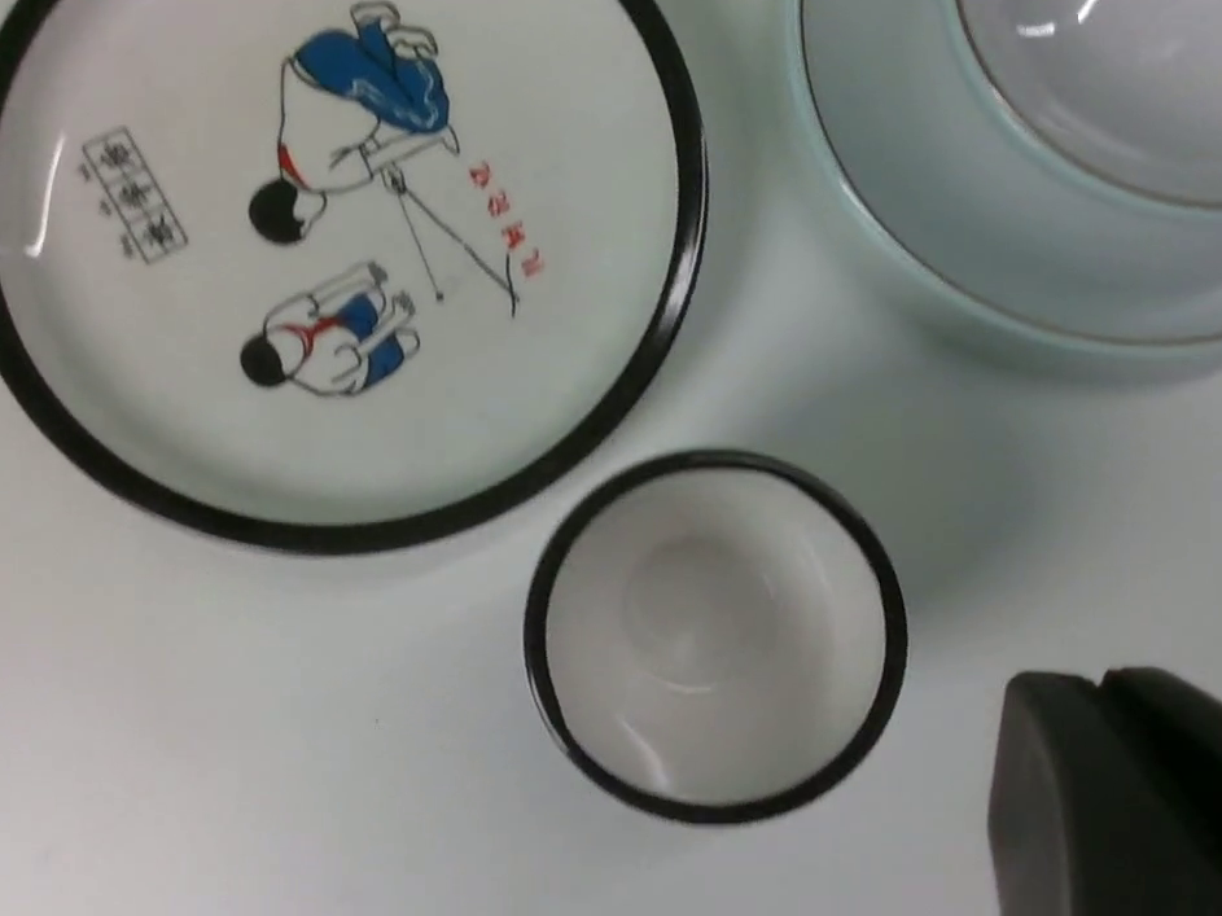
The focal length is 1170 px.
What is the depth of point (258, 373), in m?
0.304
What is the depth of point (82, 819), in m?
0.302
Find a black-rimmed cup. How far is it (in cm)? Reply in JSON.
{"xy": [715, 622], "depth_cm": 30.1}
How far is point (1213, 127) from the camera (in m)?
0.305
